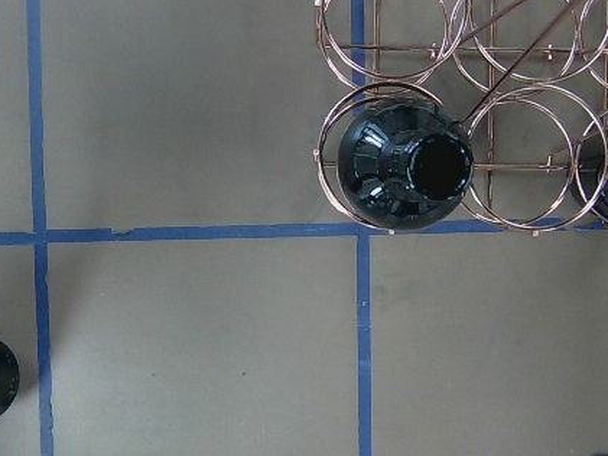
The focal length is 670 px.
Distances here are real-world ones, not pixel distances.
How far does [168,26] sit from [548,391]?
400 millimetres

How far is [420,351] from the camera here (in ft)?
1.67

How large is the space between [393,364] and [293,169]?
167 mm

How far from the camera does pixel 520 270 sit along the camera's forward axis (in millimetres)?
502

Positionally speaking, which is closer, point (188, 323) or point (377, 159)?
point (377, 159)

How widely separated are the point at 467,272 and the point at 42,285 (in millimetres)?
323

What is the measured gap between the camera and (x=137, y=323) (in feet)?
1.69

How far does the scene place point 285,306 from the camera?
0.51 meters

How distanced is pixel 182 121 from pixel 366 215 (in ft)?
0.69

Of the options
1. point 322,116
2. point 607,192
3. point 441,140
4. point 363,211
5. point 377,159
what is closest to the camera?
point 441,140

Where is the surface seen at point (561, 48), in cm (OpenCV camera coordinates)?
(19.2, -13.4, 48.9)

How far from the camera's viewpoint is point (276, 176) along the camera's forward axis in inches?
19.90

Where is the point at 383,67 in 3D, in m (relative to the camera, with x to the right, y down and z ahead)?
(0.060, -0.121, 0.498)

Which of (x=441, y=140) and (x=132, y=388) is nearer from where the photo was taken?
(x=441, y=140)

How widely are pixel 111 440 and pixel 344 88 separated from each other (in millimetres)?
322

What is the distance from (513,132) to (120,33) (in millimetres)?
304

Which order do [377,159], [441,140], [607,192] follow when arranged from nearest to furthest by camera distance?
[441,140] < [377,159] < [607,192]

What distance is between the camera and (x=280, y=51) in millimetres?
501

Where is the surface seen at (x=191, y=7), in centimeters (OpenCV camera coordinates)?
(-8.4, -16.4, 50.1)

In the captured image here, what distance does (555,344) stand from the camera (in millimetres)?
504

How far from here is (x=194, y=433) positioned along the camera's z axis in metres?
0.52

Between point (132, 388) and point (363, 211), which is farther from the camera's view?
point (132, 388)

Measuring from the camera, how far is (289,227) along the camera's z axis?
1.663ft
